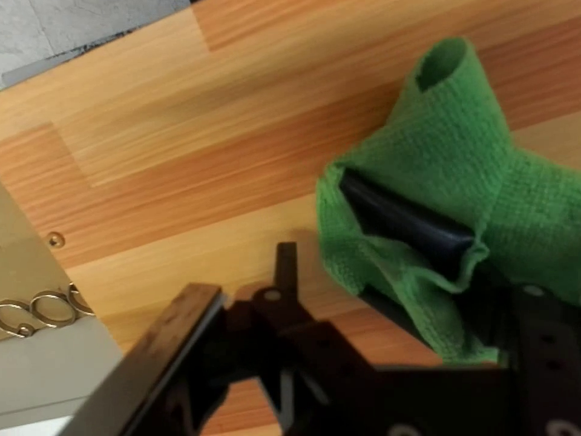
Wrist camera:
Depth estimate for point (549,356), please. 3.4 inches
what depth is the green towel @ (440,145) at 5.1 inches
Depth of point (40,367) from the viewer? 12.7 inches
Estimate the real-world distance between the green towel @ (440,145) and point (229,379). 3.5 inches
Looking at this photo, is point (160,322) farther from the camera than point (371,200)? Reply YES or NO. NO
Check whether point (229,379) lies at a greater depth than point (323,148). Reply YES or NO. NO
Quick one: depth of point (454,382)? 3.5 inches
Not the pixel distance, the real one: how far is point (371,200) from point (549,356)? 2.7 inches
